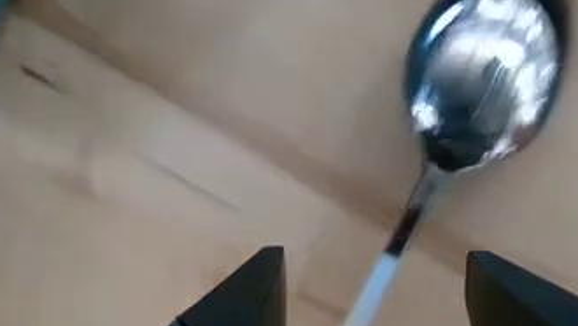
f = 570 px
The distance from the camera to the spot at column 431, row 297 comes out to 13 cm.
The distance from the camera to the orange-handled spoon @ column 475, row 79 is 12 cm.
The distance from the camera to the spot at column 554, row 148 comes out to 13 cm.
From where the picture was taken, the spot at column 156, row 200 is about 15 cm away.
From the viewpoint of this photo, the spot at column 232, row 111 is 14 cm away.
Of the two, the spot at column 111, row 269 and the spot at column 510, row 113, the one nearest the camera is the spot at column 510, row 113.
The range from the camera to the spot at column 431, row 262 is 13 cm.
